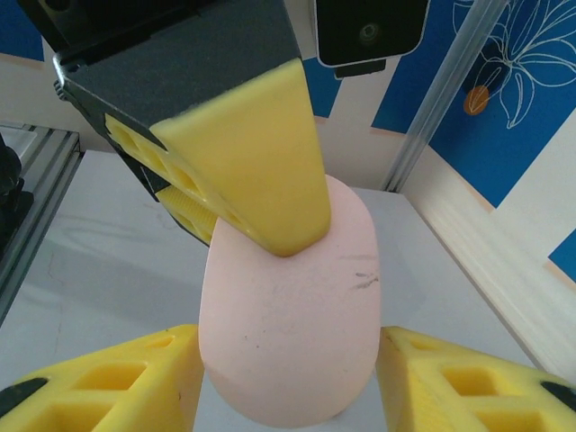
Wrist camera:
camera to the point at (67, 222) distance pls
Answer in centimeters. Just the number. 50
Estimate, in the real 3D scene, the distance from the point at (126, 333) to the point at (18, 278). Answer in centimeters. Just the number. 15
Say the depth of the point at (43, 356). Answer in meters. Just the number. 0.35
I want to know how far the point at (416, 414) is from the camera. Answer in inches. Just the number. 3
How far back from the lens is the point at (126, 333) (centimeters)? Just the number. 39
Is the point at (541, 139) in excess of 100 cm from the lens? Nope.
